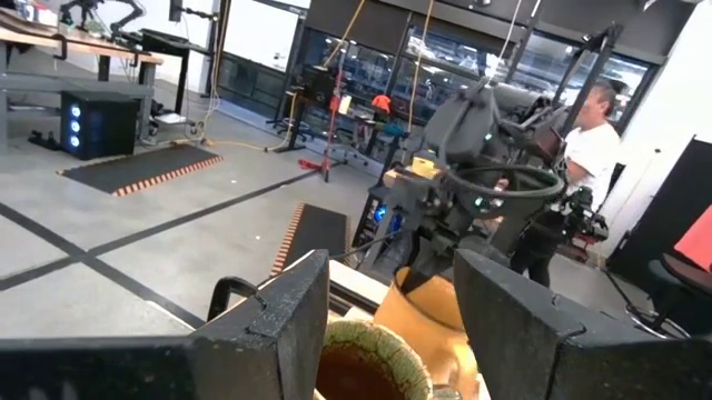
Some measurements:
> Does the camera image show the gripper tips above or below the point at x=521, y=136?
below
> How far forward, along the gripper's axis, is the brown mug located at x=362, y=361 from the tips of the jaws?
5.9 inches
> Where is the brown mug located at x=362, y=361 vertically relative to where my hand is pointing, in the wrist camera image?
7.1 inches down
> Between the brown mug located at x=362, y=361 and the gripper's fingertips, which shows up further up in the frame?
the gripper's fingertips
